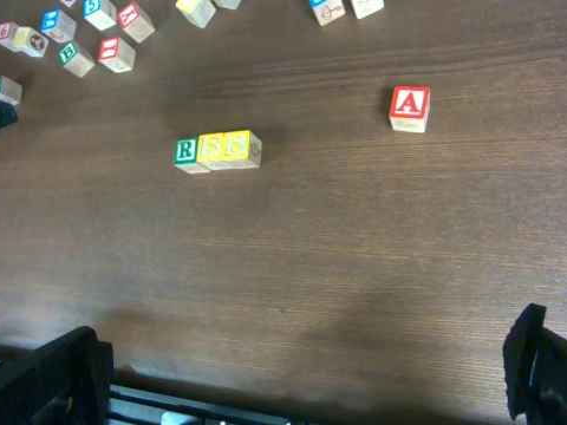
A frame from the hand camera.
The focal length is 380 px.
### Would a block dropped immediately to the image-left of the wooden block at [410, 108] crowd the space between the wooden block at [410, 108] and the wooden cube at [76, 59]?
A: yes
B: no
A

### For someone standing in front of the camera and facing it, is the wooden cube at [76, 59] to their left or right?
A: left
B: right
B

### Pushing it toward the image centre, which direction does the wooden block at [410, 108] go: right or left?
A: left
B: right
A

